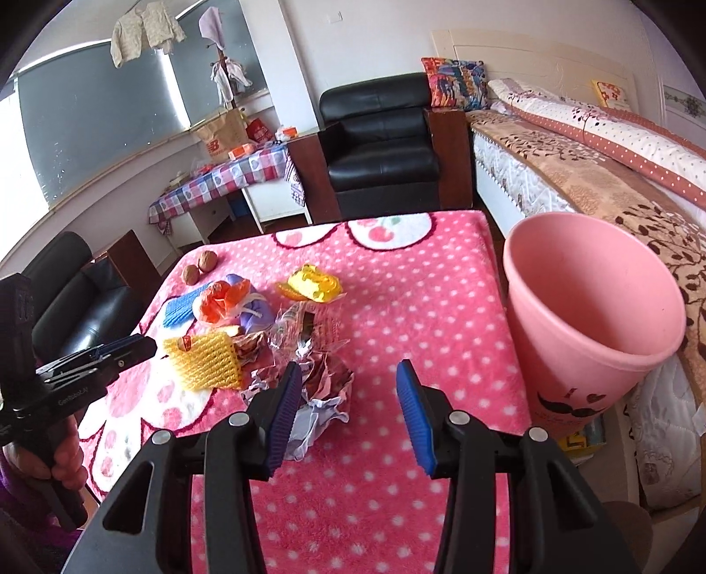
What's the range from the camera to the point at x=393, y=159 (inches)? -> Around 47.3 inches
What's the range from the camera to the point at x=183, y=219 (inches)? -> Around 65.8 inches
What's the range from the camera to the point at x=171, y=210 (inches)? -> Around 62.6 inches
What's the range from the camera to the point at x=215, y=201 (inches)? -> Around 73.9 inches
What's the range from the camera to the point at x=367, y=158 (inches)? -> Around 48.9 inches
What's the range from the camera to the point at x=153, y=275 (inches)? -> Around 40.7 inches
